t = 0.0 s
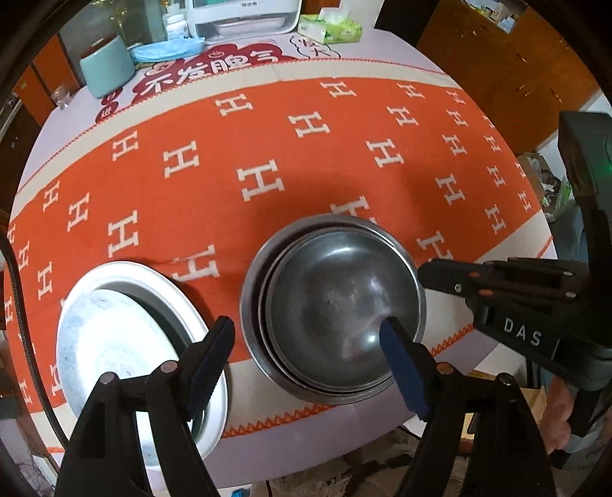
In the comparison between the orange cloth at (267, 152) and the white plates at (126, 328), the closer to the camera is the white plates.
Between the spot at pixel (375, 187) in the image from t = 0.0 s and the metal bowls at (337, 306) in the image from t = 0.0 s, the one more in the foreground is the metal bowls at (337, 306) in the image from t = 0.0 s.
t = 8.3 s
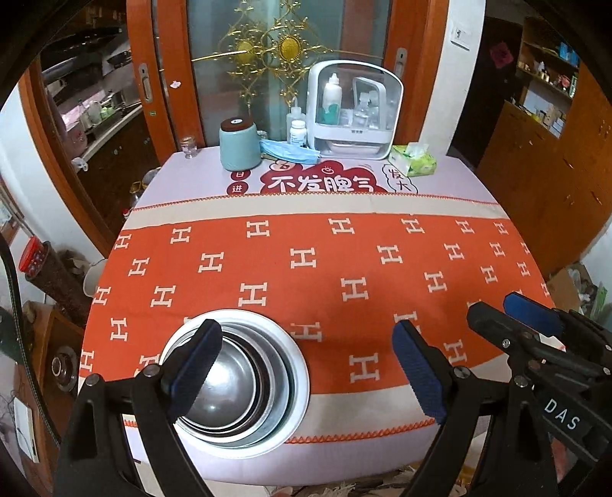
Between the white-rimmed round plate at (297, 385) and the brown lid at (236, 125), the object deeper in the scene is the brown lid.
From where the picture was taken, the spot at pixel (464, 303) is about 38.3 cm away.
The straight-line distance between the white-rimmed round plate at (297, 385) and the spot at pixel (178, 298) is 25.3 cm.
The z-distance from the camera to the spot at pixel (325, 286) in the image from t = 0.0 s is 17.1 cm.
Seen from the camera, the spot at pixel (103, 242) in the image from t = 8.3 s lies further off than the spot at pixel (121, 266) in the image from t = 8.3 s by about 60.8 cm.
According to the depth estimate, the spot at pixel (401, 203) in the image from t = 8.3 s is 55.0 cm from the camera.
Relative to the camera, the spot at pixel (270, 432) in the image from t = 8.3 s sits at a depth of 23.7 cm.
